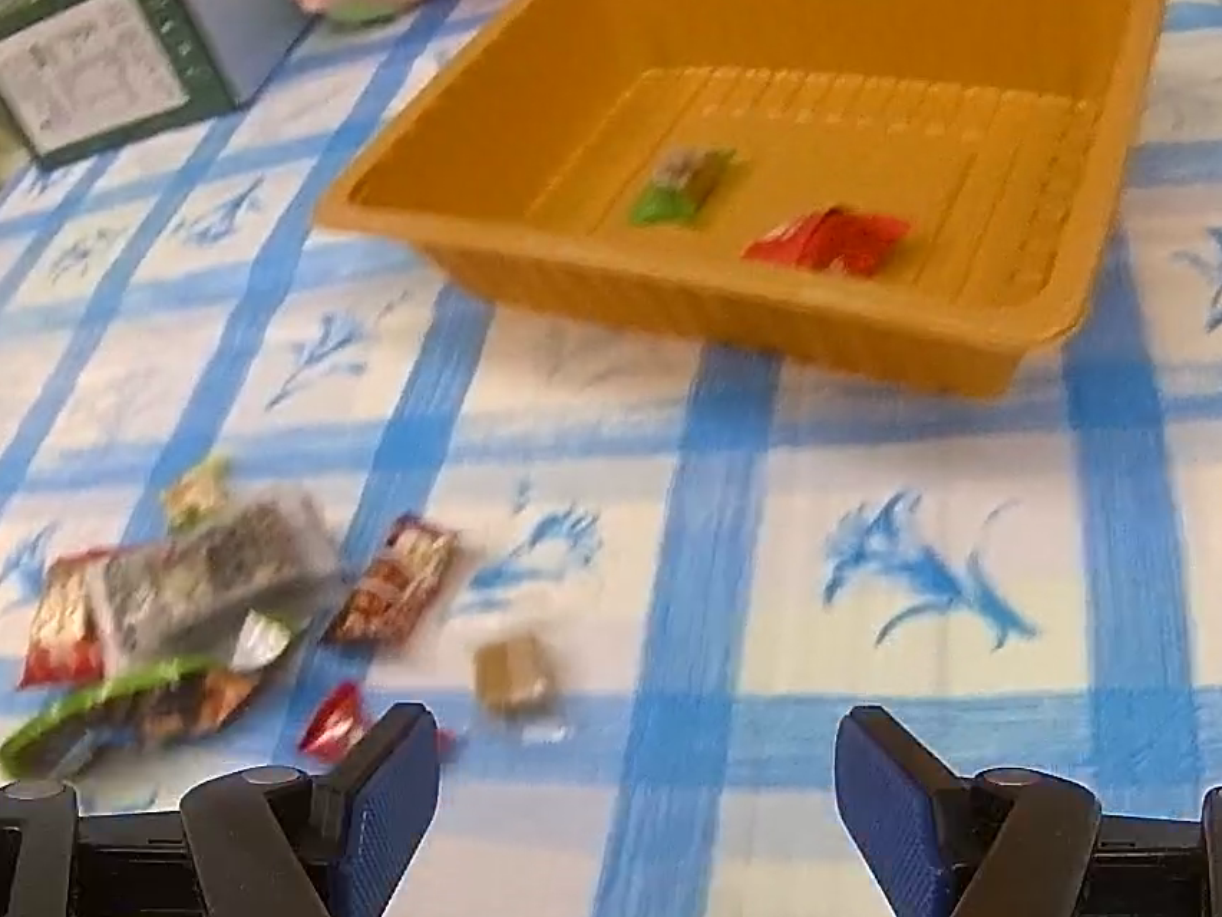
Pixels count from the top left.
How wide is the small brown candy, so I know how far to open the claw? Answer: Width-wise, the small brown candy comes in at 2.4 cm.
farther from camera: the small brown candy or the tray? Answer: Checking the small brown candy against the tray, the farther from the camera turns out to be the tray.
